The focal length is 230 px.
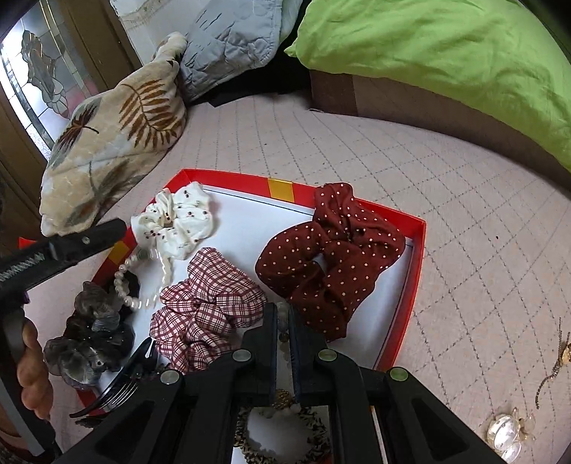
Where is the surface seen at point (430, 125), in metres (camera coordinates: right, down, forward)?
(0.222, -0.168, 0.278)

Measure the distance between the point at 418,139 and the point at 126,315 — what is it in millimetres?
399

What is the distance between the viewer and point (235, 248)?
0.634ft

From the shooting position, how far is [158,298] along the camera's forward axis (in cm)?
17.8

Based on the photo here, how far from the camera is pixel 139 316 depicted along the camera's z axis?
0.170 meters

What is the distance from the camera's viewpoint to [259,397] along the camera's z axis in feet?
0.199

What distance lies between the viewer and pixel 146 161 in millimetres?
346

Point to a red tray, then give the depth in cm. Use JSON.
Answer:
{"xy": [415, 276], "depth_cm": 12.2}

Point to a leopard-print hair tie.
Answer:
(283,457)

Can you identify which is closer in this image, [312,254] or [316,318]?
[316,318]

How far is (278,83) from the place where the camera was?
1.350ft

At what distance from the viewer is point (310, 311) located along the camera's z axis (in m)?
0.122

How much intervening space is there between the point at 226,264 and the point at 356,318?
9.3cm

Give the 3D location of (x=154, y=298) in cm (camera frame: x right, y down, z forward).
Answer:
(-11.7, 5.8, 17.8)

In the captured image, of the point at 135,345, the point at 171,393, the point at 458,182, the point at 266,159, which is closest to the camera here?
the point at 171,393

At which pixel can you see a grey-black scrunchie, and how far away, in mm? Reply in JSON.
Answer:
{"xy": [91, 336], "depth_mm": 124}

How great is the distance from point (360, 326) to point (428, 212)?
12.4 cm

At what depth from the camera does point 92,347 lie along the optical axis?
11.8 centimetres

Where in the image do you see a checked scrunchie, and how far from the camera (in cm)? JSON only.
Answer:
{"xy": [208, 306], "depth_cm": 13.1}

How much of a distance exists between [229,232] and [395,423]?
0.189 m

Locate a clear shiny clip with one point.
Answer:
[507, 438]

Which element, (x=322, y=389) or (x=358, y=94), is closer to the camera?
(x=322, y=389)

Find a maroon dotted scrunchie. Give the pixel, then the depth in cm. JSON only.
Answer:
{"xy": [328, 254], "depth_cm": 14.1}
